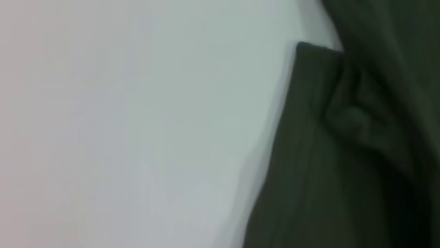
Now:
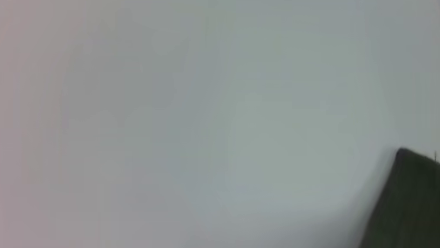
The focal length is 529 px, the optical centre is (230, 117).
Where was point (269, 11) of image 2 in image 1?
out of view
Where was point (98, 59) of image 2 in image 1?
out of view
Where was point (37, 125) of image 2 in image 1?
out of view
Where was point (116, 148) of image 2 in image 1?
out of view
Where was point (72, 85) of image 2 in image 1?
out of view
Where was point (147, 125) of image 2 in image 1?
out of view
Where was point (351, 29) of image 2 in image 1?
out of view
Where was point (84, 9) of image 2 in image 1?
out of view
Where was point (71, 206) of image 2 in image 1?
out of view
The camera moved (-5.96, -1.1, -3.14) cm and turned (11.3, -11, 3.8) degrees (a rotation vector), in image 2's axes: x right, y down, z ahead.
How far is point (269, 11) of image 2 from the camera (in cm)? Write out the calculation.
Match in image 1: out of view, so can't triangulate
Depth by eye ≈ 33.2 cm
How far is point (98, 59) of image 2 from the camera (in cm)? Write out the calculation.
Match in image 1: out of view, so can't triangulate
Depth by eye ≈ 30.8 cm
